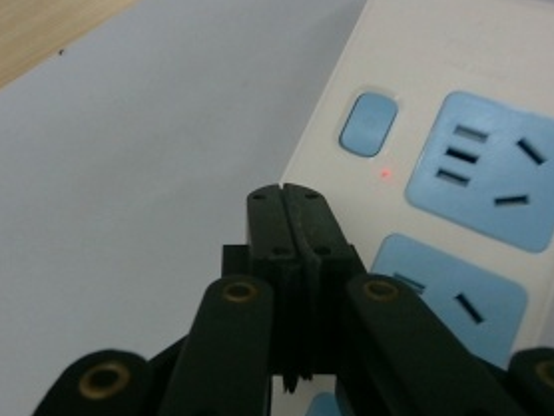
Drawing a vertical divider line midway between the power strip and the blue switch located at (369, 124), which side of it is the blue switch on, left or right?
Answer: left
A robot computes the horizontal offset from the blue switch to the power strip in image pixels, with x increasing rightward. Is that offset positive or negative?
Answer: positive
